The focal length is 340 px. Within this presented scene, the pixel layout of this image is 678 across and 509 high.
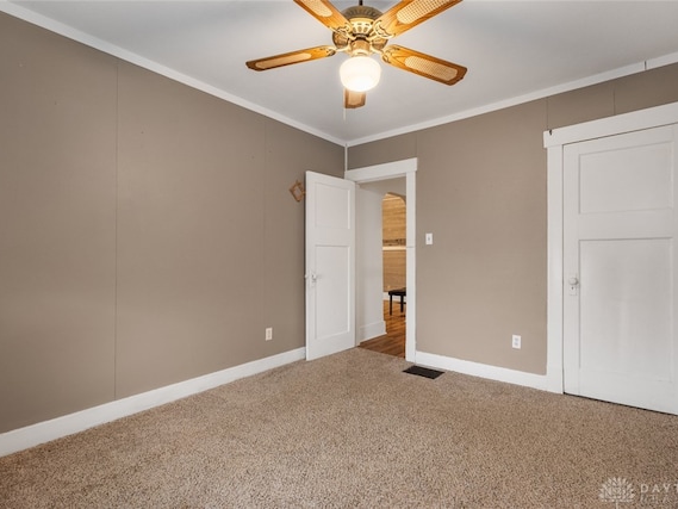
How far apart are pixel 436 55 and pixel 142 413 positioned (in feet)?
10.6

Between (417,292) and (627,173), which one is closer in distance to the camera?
(627,173)

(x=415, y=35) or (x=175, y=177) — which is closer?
(x=415, y=35)

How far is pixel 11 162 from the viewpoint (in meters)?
2.00

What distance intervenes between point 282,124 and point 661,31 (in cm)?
295

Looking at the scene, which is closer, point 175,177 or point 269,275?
point 175,177

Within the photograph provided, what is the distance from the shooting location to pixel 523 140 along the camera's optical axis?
2919 mm

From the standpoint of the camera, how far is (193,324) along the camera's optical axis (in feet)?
9.19

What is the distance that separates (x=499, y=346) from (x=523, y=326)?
0.28 metres

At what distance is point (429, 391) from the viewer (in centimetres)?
281

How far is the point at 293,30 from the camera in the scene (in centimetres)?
212

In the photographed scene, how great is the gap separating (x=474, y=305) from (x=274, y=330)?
6.38ft

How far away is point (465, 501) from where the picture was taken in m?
1.53

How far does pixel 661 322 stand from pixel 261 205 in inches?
129

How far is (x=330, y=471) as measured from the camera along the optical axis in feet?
5.79

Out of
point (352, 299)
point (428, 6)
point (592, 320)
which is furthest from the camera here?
point (352, 299)

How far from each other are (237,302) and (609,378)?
3036 mm

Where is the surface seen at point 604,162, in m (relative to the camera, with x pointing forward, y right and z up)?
(2.54, 2.02, 0.70)

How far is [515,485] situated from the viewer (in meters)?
1.62

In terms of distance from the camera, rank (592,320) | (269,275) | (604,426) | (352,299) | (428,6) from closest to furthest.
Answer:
(428,6), (604,426), (592,320), (269,275), (352,299)

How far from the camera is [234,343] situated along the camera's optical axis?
3.08 metres

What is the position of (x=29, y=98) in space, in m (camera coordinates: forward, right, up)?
(2.07, -1.80, 0.91)

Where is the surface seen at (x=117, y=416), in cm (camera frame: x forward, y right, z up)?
(238, -150, -110)
